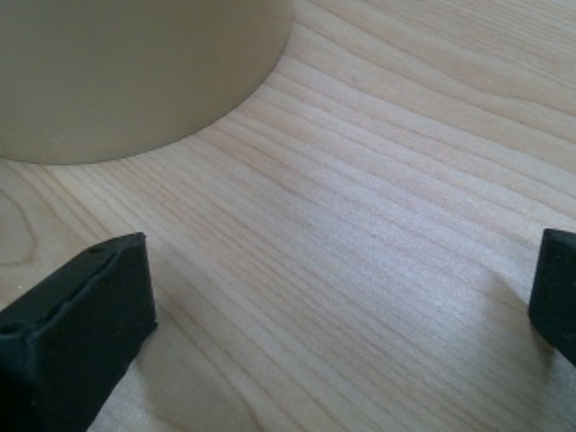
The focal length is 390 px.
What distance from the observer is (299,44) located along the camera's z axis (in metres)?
0.141

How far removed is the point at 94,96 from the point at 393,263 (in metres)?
0.087

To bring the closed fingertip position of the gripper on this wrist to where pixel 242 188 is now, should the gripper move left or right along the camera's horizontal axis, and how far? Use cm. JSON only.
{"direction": "left", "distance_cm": 2.8}

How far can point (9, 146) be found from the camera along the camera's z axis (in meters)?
0.114

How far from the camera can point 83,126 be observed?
10.7cm

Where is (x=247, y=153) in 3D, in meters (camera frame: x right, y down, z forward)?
(-0.012, -0.019, 0.120)

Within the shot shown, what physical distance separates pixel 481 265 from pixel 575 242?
0.098 ft

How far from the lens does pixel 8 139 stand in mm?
110

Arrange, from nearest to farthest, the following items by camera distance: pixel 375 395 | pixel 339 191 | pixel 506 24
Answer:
pixel 375 395, pixel 339 191, pixel 506 24

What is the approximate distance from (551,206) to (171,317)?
109 mm

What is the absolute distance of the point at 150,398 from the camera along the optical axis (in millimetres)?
90

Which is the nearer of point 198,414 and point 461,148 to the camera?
point 198,414

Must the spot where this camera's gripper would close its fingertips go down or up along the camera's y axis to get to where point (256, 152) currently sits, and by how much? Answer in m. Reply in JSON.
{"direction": "up", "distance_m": 0.028}

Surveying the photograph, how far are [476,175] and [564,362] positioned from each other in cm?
5.4

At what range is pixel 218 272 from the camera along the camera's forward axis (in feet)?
0.339

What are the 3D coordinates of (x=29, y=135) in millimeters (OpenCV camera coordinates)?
(-70, -22, 108)

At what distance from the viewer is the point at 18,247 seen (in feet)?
0.356

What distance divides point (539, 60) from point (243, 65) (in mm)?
104

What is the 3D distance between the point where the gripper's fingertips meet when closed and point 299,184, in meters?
0.021

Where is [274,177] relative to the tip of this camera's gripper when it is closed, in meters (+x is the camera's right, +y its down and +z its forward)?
(-0.018, -0.020, 0.004)

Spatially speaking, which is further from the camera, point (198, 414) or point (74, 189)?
point (74, 189)

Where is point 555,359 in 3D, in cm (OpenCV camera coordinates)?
(6.4, 3.4, 9.0)

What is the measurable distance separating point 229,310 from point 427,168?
7.0cm

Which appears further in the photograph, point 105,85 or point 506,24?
point 506,24

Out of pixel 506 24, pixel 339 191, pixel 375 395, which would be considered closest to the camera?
pixel 375 395

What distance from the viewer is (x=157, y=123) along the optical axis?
11.4cm

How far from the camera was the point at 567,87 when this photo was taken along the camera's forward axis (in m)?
0.128
